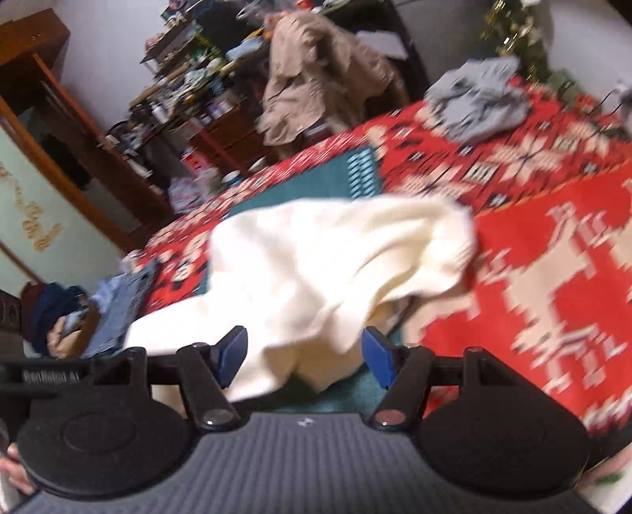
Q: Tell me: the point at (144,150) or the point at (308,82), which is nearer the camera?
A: The point at (308,82)
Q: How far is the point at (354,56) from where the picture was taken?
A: Approximately 90.7 centimetres
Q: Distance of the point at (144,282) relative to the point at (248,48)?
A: Approximately 139.9 centimetres
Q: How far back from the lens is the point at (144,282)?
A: Approximately 52.8 centimetres
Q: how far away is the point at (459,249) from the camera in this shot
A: Approximately 20.0 centimetres
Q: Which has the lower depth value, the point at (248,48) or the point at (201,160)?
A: The point at (248,48)
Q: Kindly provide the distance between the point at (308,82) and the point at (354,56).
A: Approximately 22.4 centimetres
